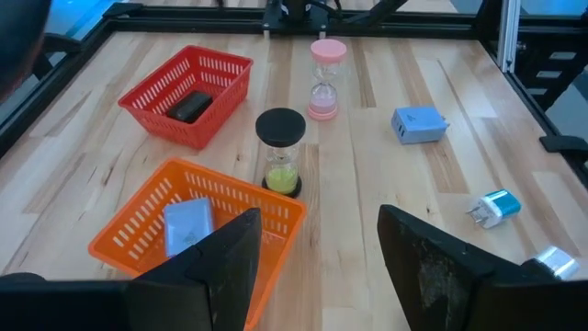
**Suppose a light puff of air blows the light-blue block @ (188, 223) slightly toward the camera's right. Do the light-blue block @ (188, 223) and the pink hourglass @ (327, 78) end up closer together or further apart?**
closer together

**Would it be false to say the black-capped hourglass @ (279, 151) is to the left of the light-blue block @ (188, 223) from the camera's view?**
yes

